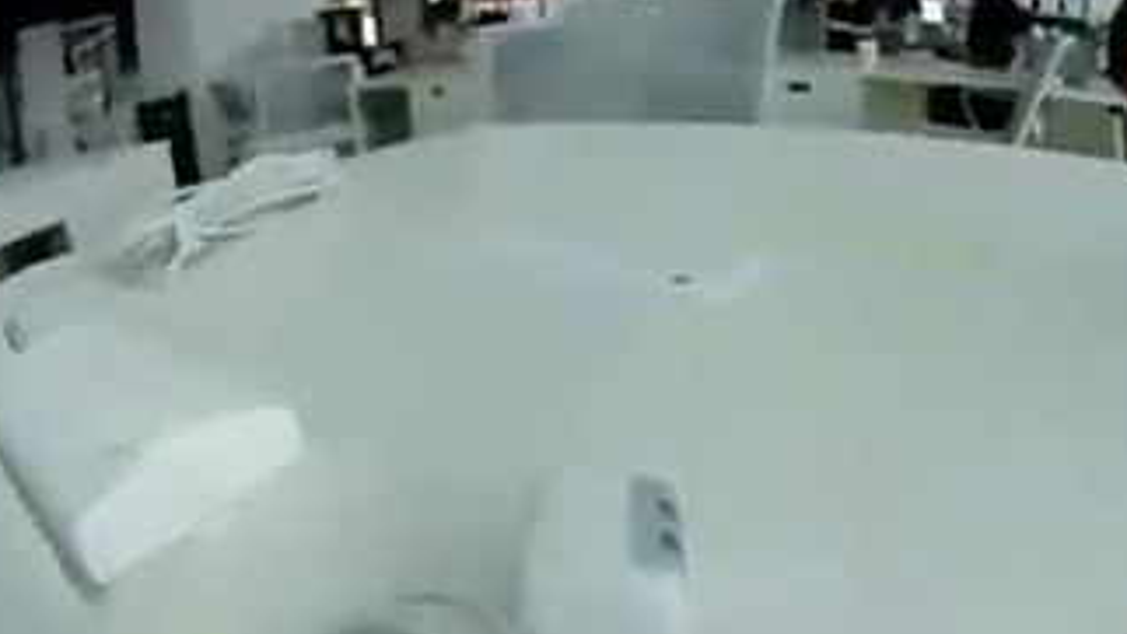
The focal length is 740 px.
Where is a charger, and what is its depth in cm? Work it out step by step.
Pixel: (614, 576)
Opposite edges: (519, 586), (687, 586)
Span in the image = 687 - 519 = 168 px
True span ≈ 3.2 cm
Distance = focal length * true span / span in the image = 740 * 3.2 / 168 = 14.1 cm
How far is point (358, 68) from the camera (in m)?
2.800
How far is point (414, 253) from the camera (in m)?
0.460
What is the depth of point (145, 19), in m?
3.689
